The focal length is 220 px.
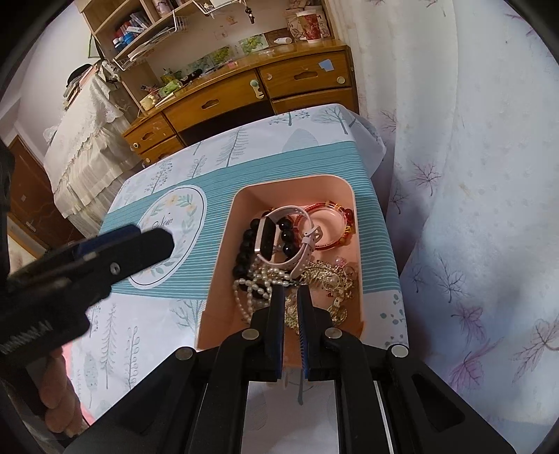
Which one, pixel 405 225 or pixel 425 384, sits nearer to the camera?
pixel 425 384

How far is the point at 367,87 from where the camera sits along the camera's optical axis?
42.9cm

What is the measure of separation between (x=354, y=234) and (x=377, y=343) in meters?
0.11

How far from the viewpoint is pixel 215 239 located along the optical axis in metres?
0.28

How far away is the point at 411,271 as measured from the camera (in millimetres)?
398

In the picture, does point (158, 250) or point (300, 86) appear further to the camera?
point (300, 86)

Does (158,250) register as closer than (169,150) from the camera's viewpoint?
Yes

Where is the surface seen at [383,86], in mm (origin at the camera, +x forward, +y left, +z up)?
(389, -236, 383)

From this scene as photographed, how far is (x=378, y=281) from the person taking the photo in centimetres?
18.9

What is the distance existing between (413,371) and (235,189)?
1.031 feet

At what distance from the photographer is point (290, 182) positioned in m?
0.23

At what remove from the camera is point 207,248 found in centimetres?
27.2

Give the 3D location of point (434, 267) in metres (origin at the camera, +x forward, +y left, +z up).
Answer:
(0.298, -0.245, -0.046)

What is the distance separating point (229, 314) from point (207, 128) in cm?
96.6

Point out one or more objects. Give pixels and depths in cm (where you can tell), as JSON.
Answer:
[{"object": "black bead bracelet", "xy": [244, 251]}, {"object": "pink tray", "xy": [296, 182], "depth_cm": 22.4}, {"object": "red bangle", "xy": [335, 209]}, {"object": "pink-strap watch", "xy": [267, 237], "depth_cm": 21.5}, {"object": "pearl necklace", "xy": [252, 286]}]

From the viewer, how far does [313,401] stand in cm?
14.9

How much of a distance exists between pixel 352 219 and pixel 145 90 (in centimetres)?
152.1

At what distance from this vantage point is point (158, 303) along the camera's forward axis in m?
0.25
